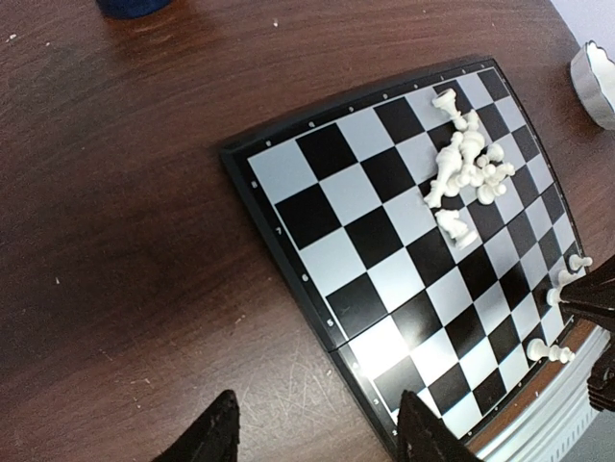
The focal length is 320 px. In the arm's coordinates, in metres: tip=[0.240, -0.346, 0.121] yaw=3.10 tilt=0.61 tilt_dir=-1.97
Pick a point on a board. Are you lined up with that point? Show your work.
Board: pixel (434, 320)
Spot straight below the gripper: (277, 346)
Offset right in the image ≈ 0.105 m
Offset up in the image ≈ 0.015 m
Image right, in the arm's axes = (cos(yaw), sin(yaw)) = (cos(3.10), sin(3.10)) = (-0.999, 0.042)
Image up, in the arm's axes = (-sin(yaw), cos(yaw)) = (-0.042, -0.999)
Move = offset right × image right + offset up × image up = 0.105 × (-0.999, 0.042) + 0.015 × (-0.042, -0.999) = (-0.106, -0.011) m
Target = tip + move = (0.240, -0.346) + (-0.106, -0.011) = (0.134, -0.357) m
Distance to move = √((-0.106)² + (-0.011)²) = 0.107 m
Lined up (within 0.02 m)? 0.107 ≥ 0.02, so no
